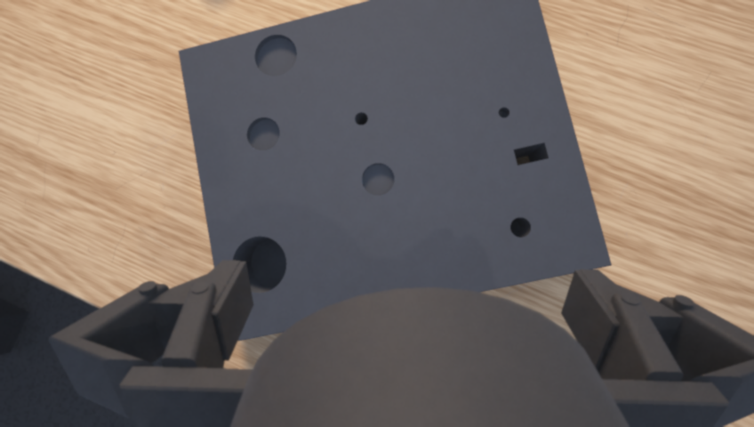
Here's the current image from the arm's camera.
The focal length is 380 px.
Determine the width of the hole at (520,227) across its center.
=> about 1 cm
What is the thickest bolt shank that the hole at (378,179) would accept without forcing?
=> about 2 cm
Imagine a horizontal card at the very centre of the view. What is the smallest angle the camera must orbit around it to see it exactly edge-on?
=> about 83°
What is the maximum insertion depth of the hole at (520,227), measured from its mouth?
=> about 2 cm
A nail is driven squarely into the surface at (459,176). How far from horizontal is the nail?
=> about 90°
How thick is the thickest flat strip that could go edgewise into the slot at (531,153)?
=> about 1 cm
